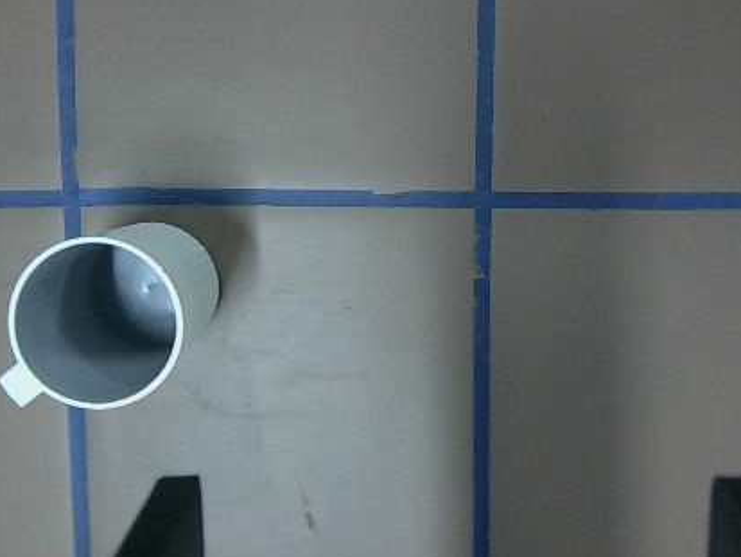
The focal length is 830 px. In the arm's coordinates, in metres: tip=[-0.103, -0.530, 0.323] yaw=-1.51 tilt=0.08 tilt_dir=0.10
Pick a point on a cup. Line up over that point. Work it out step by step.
Cup: pixel (106, 309)
Spot straight below the gripper: (413, 279)
Error right in the picture ~ -0.182 m
Error up in the picture ~ -0.015 m
Picture right, in the arm's axes = (cos(yaw), sin(yaw)) = (cos(-1.51), sin(-1.51)) = (0.061, -0.998)
Picture up, in the arm's axes = (-sin(yaw), cos(yaw)) = (0.998, 0.061)
Move = error right * picture right + error up * picture up = -0.182 * (0.061, -0.998) + (-0.015) * (0.998, 0.061) = (-0.026, 0.181) m
Target = tip + move = (-0.103, -0.530) + (-0.026, 0.181) = (-0.129, -0.349) m
Length of the move = sqrt((-0.026)**2 + 0.181**2) = 0.183 m
Lined up before moving (within 0.02 m)? 0.183 >= 0.02, so no
